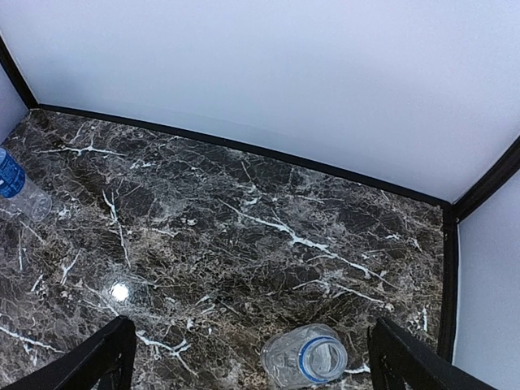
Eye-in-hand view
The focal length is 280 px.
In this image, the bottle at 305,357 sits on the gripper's right.
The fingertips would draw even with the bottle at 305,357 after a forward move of 34 mm.
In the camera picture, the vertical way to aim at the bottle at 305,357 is down.
